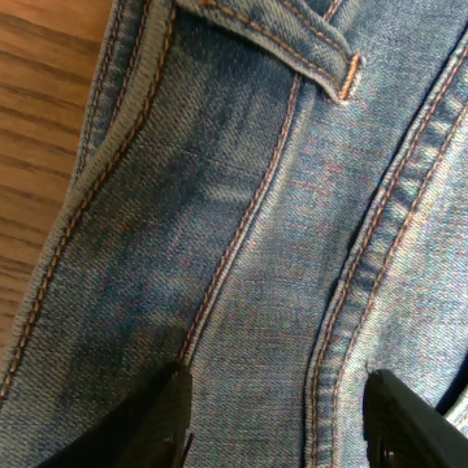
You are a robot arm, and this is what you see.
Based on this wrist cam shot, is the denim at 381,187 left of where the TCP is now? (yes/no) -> no
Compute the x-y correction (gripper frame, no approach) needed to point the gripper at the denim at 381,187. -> right by 3.2 cm and up by 2.8 cm
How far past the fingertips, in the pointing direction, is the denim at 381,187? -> approximately 5.3 cm
